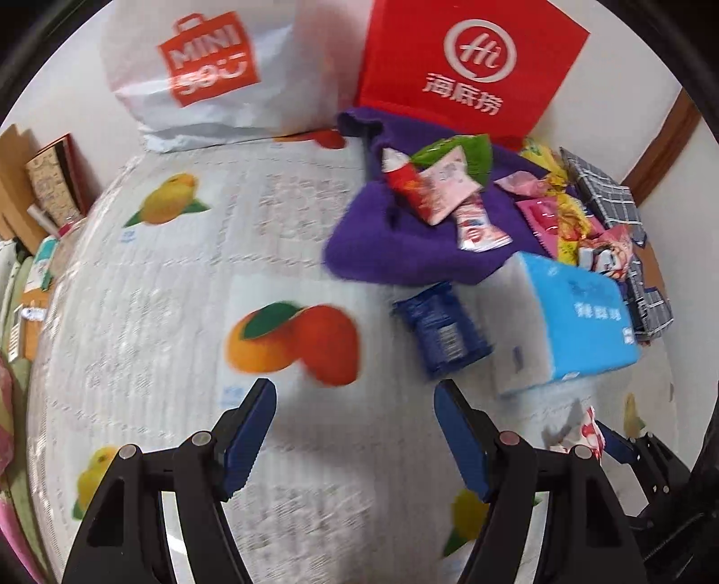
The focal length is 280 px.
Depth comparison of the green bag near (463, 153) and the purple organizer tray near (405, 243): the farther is the green bag.
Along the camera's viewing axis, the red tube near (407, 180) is 19.2 cm out.
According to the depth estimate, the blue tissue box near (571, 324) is 13.5 cm from the camera.
